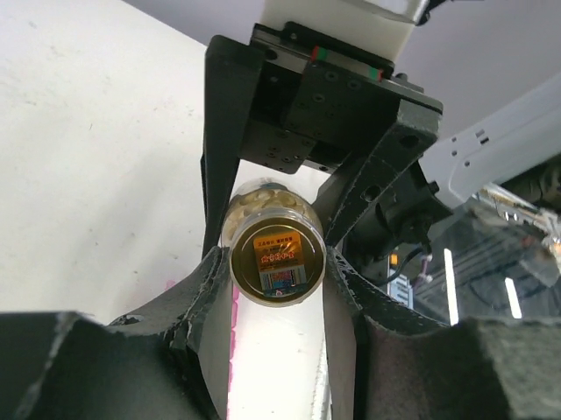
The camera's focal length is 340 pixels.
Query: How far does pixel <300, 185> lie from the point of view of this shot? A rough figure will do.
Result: ~499 millimetres
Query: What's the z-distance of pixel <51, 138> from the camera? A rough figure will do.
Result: ~378 millimetres
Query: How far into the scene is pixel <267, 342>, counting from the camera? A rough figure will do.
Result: ~354 millimetres
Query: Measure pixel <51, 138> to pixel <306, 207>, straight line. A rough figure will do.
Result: ~352 millimetres
